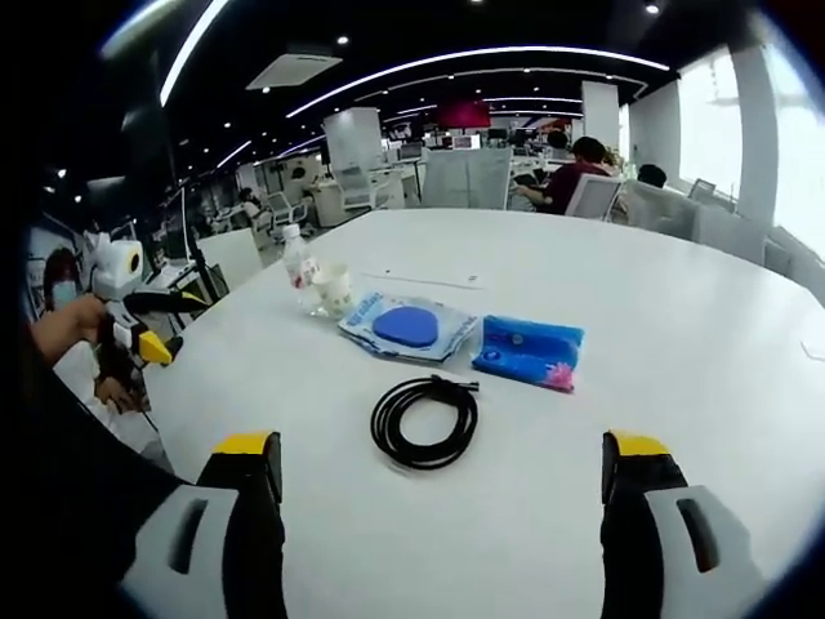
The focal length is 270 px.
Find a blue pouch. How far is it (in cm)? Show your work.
Position in the image: (529, 351)
Endpoints: (521, 381), (533, 321)
Span in pixels = sqrt((533 - 521)^2 + (381 - 321)^2) = 61 px
Physical span ≈ 7.9 cm
Distance = focal length * physical span / span in pixels = 270 * 7.9 / 61 = 35.0 cm
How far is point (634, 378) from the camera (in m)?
0.295
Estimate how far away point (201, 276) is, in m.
0.756
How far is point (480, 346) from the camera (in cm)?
39.1
